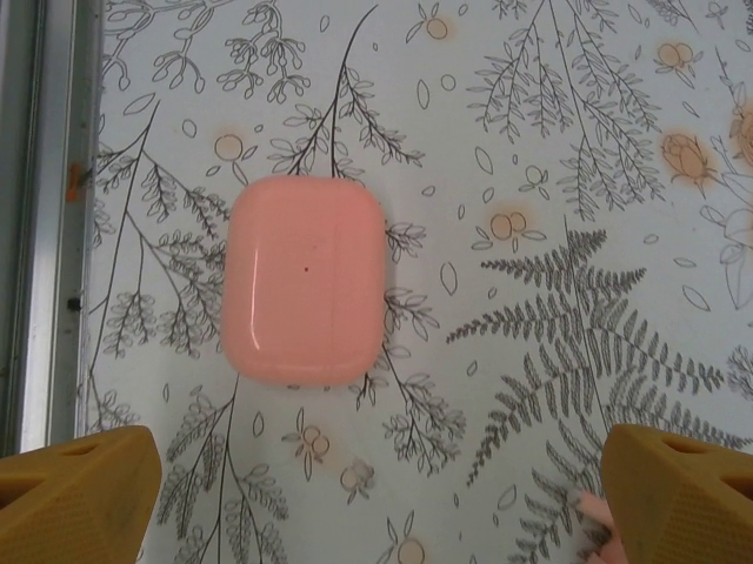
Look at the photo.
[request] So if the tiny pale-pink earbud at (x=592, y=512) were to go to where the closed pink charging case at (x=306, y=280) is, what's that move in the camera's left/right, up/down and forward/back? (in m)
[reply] Left: 0.085m / up: 0.071m / back: 0.016m
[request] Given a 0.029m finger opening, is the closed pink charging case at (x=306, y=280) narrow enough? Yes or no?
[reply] No
